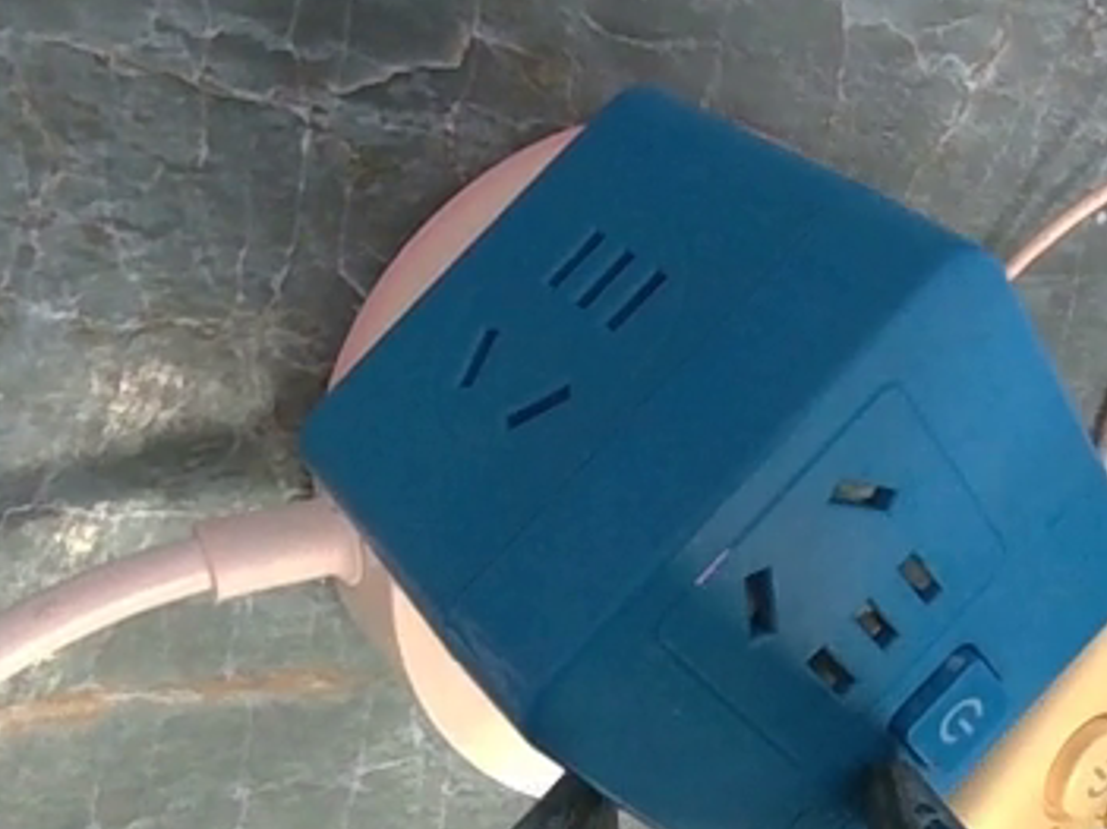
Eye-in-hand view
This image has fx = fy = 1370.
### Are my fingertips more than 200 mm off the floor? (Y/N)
N

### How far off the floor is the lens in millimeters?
170 mm

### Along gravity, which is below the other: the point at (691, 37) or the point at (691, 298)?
the point at (691, 37)

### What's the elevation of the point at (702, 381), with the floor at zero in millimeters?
74 mm

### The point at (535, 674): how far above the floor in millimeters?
83 mm

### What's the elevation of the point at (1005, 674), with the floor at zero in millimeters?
90 mm

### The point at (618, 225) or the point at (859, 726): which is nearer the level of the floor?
the point at (618, 225)

